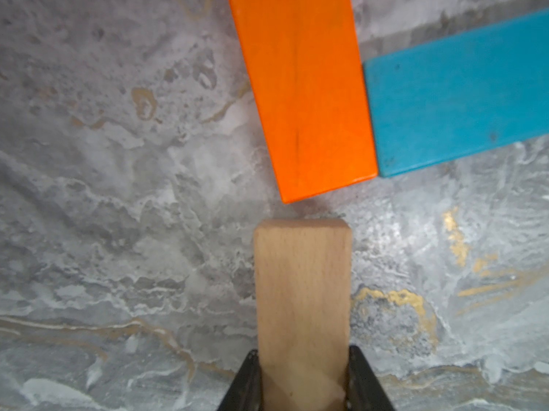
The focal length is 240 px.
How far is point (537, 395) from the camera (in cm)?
11.3
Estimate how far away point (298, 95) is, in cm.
6.1
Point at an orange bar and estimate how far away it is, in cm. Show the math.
Pixel: (296, 32)
Edges: (256, 100), (362, 72)
Apparent size = √((362 − 256)² + (100 − 72)²) = 110 px
True size ≈ 2.7 cm
Depth = focal length × true size / apparent size = 240 × 2.7 / 110 = 5.9 cm
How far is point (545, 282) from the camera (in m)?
0.096
